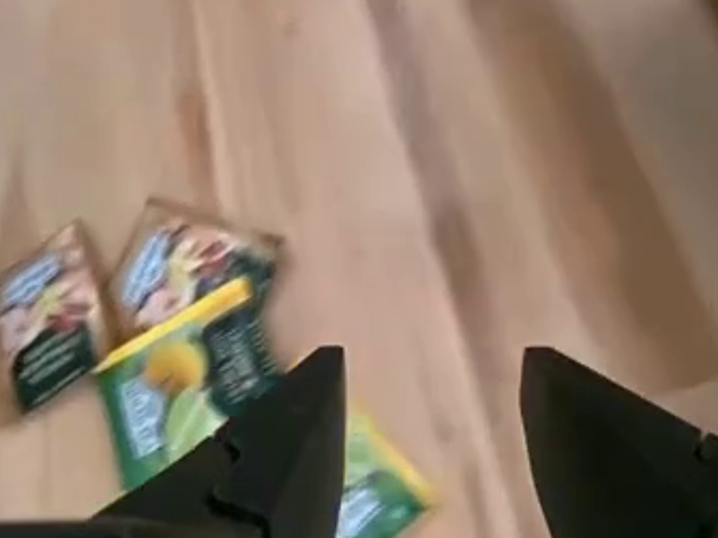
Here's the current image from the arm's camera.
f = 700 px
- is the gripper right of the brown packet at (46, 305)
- Yes.
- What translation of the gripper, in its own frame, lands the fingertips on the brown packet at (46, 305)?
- Left: 15.9 cm; down: 7.4 cm; forward: 18.2 cm.
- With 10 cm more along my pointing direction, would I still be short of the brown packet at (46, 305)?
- Yes.
